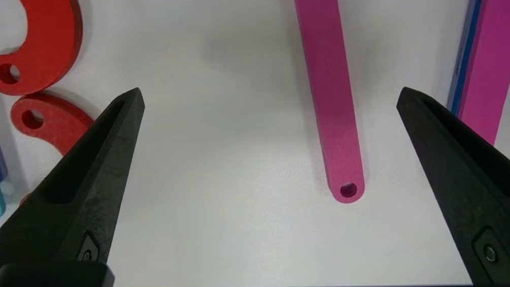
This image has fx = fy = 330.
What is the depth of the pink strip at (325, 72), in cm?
14.9
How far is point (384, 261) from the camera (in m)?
0.195
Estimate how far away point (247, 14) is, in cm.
15.0
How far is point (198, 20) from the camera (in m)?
0.150
